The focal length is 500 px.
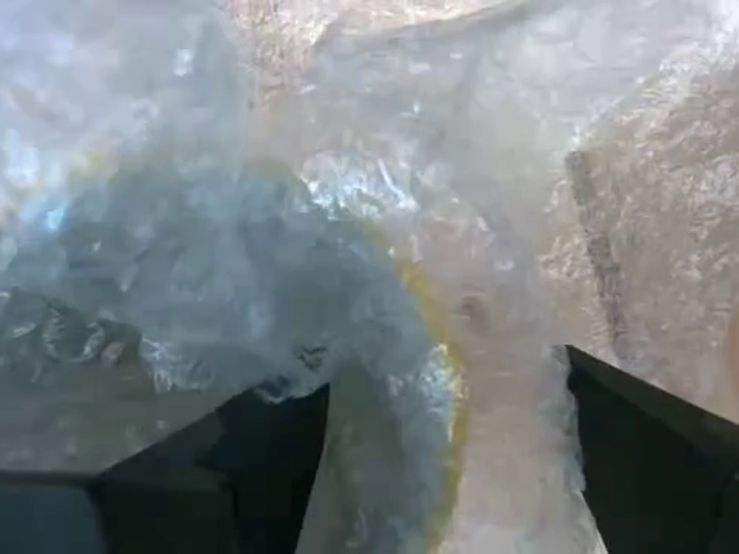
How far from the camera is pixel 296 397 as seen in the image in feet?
0.264

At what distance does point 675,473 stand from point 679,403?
0.014m

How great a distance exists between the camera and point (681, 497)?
63 millimetres

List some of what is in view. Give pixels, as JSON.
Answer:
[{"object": "mug", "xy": [190, 308]}]

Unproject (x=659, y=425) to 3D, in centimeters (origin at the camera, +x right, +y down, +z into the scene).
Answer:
(4.1, 2.1, 6.8)

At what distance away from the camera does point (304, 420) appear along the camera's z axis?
0.082 meters

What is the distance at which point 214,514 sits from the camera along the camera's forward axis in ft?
0.171

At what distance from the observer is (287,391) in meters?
0.081

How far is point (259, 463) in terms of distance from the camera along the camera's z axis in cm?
6.4

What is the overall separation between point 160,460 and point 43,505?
0.98 inches

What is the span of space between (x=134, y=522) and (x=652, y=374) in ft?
0.580

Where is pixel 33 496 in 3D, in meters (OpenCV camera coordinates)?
(-0.023, 0.015, 0.035)

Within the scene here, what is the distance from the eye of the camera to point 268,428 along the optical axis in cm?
6.8

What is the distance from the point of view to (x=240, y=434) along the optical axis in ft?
0.216
